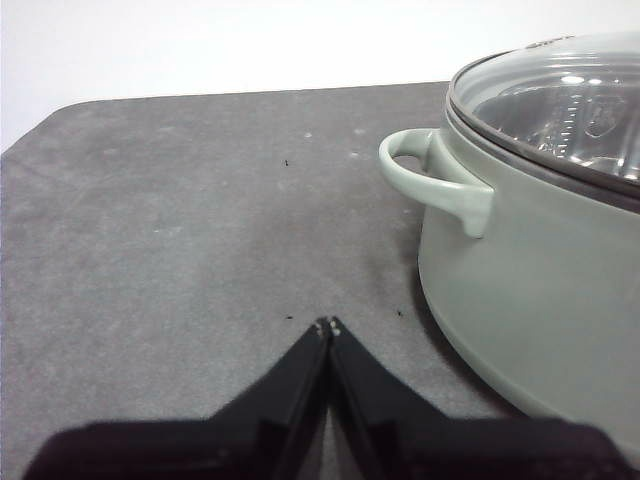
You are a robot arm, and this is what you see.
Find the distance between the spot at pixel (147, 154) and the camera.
53.3 centimetres.

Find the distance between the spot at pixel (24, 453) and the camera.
22.8 centimetres.

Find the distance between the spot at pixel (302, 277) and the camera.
33.6 centimetres.

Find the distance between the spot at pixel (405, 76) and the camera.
75.1 centimetres.

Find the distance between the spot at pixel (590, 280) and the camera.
16.4 centimetres.

